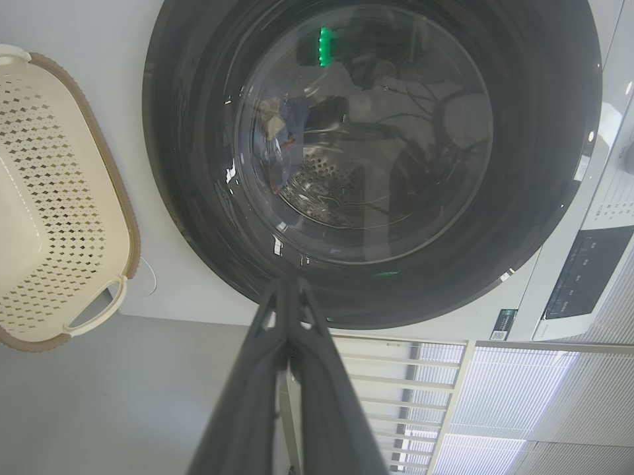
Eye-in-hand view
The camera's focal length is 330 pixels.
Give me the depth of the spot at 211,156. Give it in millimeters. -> Roughly 367mm from the viewpoint.
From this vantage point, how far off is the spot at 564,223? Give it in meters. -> The spot at 564,223 sits about 0.376m away.
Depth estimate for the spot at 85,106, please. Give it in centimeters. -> About 36.1cm from the camera.
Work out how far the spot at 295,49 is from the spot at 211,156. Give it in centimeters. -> It's about 15.1cm.
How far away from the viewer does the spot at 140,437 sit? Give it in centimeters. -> 66.9cm or so.
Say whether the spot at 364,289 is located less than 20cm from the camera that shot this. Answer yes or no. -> No.
